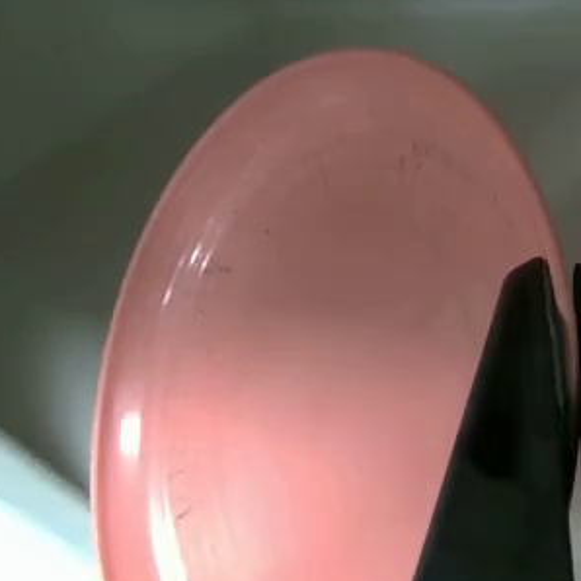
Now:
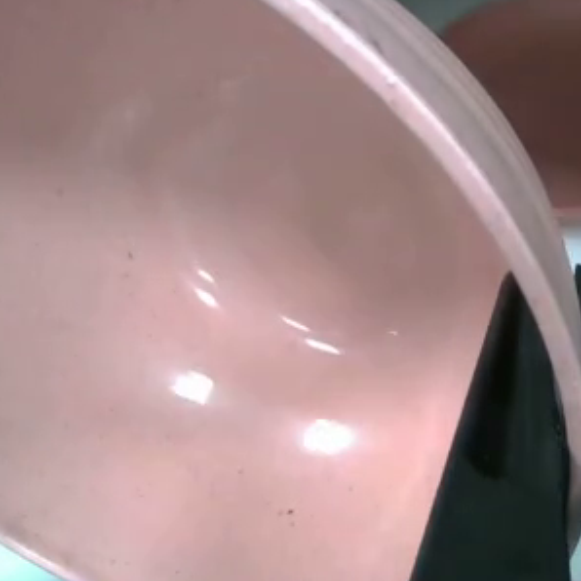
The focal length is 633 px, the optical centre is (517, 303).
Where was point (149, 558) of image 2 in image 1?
out of view
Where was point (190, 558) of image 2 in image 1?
out of view
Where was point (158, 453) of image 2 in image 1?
out of view
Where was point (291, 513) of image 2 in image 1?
out of view
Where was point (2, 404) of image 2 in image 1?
out of view
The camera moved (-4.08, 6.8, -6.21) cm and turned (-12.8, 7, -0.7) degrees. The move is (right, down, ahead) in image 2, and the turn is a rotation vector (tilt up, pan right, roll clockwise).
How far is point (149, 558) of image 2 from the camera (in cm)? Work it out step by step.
In image 1: out of view, so can't triangulate
Depth ≈ 14.8 cm
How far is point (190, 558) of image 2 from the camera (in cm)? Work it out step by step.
In image 1: out of view, so can't triangulate
Depth ≈ 15.0 cm
